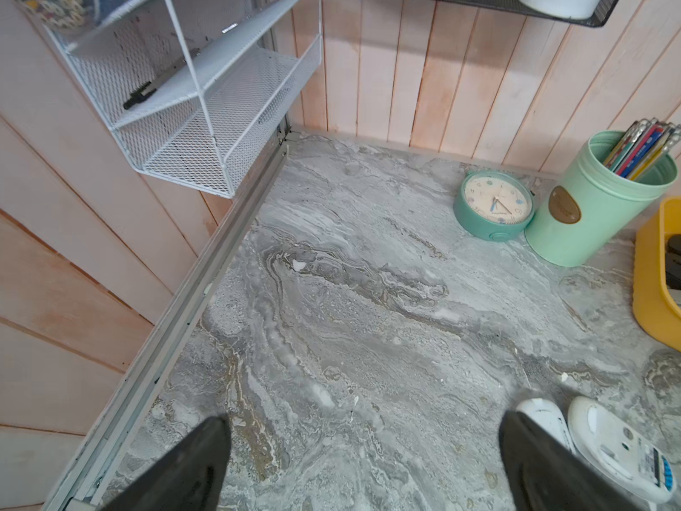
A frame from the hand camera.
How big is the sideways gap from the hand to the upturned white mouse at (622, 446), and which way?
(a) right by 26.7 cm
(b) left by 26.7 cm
a
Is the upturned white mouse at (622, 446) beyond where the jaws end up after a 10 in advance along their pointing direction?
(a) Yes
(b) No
b
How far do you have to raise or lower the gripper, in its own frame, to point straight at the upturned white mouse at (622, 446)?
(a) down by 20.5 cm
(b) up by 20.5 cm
a
